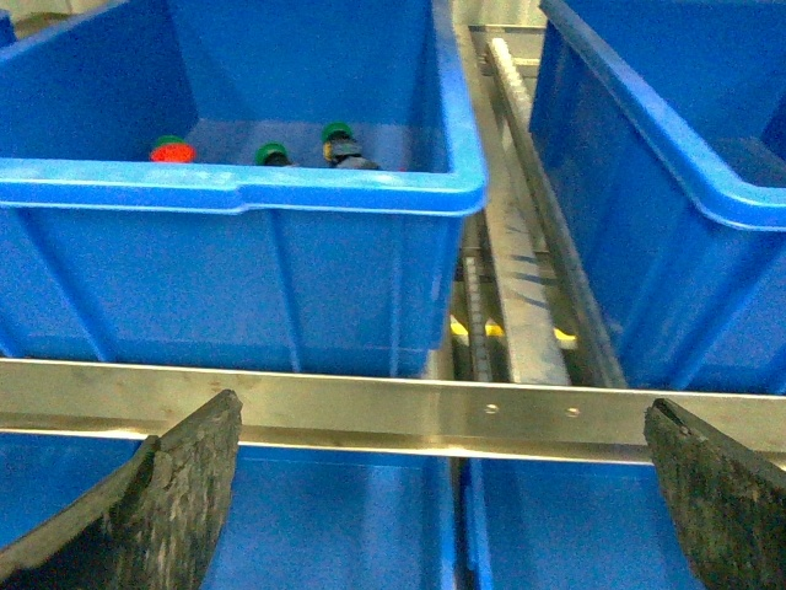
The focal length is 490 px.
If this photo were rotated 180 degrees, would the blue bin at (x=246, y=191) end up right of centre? yes
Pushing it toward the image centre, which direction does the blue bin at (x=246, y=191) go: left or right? right
